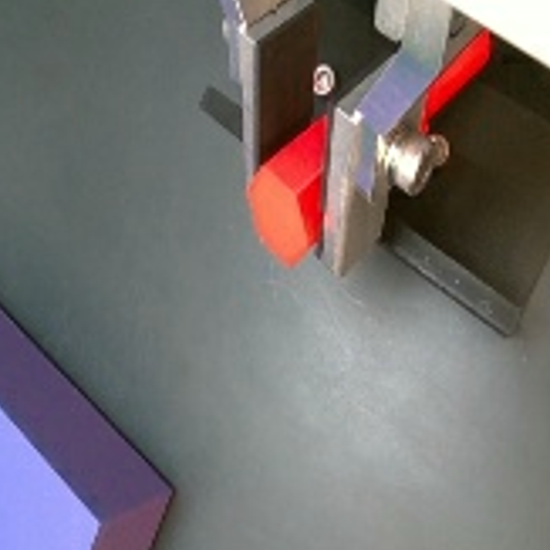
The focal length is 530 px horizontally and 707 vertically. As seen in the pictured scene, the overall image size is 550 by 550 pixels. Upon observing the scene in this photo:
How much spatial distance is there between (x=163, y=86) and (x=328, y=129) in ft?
0.508

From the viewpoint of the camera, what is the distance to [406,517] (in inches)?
7.99

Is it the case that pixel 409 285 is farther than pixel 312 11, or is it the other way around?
pixel 409 285

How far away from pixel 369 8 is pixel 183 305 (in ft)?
0.410

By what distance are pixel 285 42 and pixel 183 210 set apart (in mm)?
123

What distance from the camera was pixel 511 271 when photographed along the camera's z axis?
0.621ft

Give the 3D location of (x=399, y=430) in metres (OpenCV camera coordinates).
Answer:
(0.049, 0.046, 0.206)

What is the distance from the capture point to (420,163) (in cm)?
11.7

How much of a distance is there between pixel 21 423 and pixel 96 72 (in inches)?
5.48

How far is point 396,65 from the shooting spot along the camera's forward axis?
0.372 feet

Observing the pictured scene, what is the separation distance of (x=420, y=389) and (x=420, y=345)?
1.3cm

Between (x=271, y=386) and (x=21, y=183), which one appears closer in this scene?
(x=271, y=386)

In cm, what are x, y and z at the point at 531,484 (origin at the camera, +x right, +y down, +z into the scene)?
(9.3, 5.7, 18.8)

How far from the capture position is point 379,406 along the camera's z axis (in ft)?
0.689

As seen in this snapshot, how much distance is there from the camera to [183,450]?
0.241 meters

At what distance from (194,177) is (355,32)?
0.285 feet

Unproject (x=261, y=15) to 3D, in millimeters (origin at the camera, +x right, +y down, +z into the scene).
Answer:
(-3, -49, 135)

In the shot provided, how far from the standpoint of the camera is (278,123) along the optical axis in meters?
0.149

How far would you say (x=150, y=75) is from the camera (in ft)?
0.862

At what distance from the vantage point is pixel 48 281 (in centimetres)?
27.8

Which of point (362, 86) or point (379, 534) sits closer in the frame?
point (362, 86)

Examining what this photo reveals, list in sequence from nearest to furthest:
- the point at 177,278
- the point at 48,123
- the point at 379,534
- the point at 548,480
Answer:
the point at 548,480 < the point at 379,534 < the point at 177,278 < the point at 48,123

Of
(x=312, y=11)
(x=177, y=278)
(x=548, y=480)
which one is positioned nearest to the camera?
(x=312, y=11)
